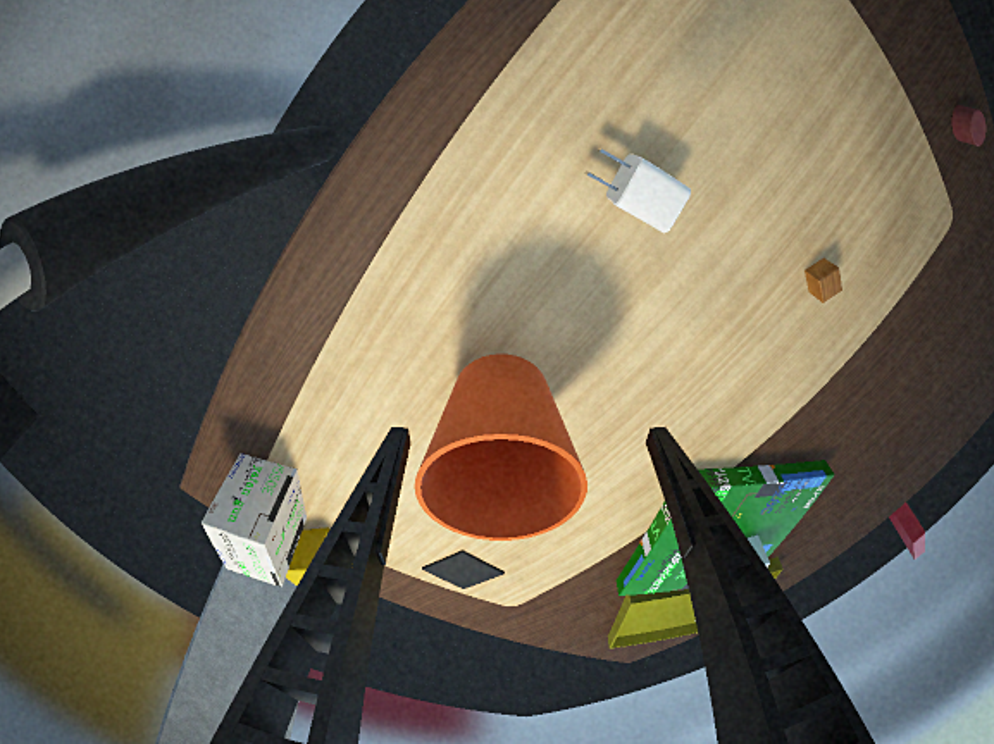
> In the end effector's frame, what displacement reaches the tile located at (462, 569)?
0.040 metres to the left, 0.307 metres down and 0.118 metres forward
> Looking through the wrist camera, do I go up or down to face the cup head-on?
down
> tool tip to the block located at (824, 279), distance please
approximately 0.217 metres
